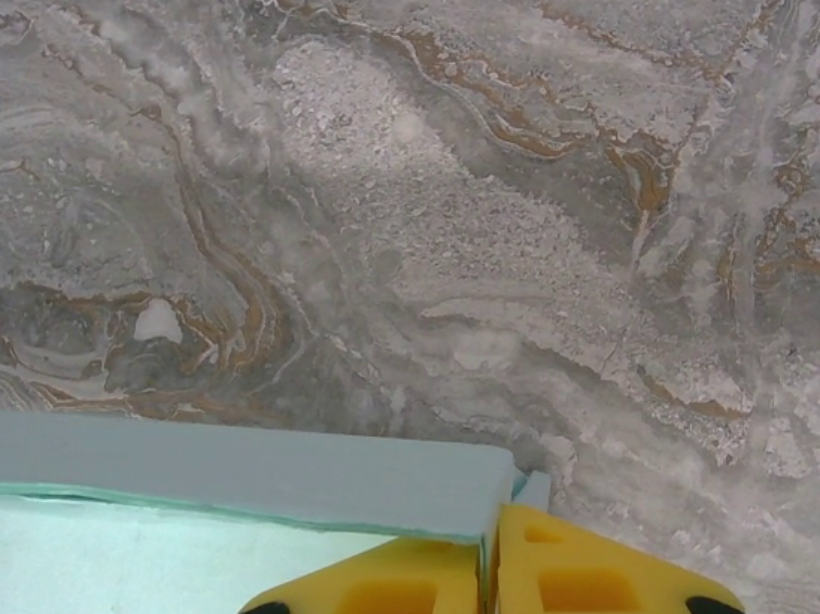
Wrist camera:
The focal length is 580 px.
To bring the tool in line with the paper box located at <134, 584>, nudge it left.
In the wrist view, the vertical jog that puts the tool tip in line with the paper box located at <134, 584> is 19 mm down.
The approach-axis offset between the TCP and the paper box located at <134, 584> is 7 mm.
